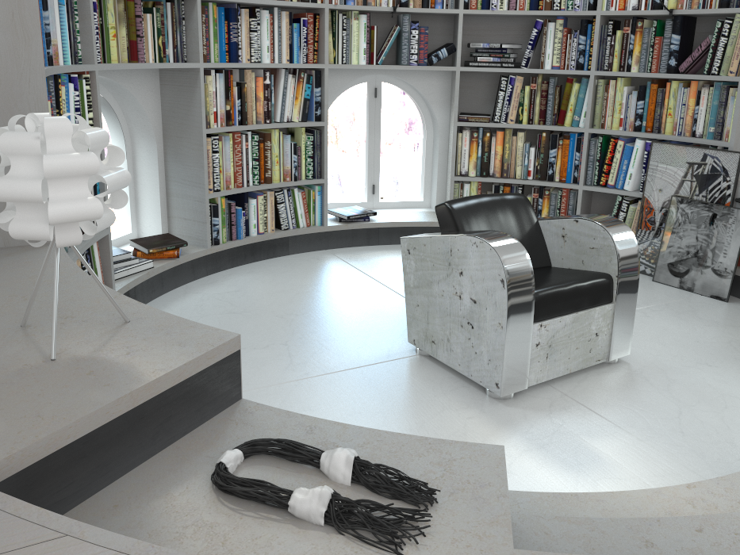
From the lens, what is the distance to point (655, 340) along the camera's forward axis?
3.54 metres

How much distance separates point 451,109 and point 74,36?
2.77 m

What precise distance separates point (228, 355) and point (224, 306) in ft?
7.30

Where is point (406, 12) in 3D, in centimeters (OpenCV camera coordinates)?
(25, -181, 472)

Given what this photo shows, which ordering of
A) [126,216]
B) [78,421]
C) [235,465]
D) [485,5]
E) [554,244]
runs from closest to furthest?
[78,421] < [235,465] < [554,244] < [485,5] < [126,216]

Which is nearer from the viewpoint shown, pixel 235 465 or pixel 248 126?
pixel 235 465

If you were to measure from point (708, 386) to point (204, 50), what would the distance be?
3217 millimetres

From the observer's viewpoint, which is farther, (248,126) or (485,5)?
(485,5)

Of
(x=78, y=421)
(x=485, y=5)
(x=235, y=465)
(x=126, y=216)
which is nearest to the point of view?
(x=78, y=421)

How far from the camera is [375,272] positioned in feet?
14.9

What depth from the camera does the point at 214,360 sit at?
5.46ft

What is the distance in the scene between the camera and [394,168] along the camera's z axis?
32.3 metres

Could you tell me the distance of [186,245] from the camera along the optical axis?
418cm

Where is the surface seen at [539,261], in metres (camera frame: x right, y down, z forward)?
(0.82, -0.08, 3.38)

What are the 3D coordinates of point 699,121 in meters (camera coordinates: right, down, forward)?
(2.03, -0.96, 4.27)

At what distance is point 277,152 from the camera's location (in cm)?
462

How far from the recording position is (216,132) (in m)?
4.21

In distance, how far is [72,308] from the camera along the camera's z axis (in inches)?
74.1

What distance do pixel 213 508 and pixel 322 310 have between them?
250cm

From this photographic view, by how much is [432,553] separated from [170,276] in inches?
123

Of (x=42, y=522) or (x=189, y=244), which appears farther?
(x=189, y=244)

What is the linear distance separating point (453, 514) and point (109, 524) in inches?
25.1

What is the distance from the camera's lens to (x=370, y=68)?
4.73 meters
